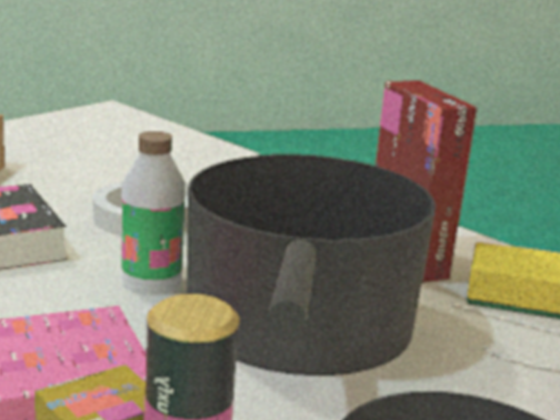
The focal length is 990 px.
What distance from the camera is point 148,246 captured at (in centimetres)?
85.3

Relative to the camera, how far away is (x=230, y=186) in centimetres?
88.4

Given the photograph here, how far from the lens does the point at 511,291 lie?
0.890 metres

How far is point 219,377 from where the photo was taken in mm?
552

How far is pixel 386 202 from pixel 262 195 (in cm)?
11.1

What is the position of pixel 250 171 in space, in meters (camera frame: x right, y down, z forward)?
(-0.028, -0.034, 0.893)

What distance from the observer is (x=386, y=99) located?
0.959 meters

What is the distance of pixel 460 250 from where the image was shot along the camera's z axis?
3.351 ft

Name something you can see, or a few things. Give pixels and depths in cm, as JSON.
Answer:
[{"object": "box", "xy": [430, 157], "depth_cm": 89.7}, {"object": "sponge", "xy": [530, 282], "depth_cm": 88.4}]

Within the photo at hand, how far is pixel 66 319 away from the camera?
769mm

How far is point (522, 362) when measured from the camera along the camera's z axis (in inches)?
31.79

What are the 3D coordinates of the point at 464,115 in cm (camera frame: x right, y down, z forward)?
(15.9, -8.2, 88.7)
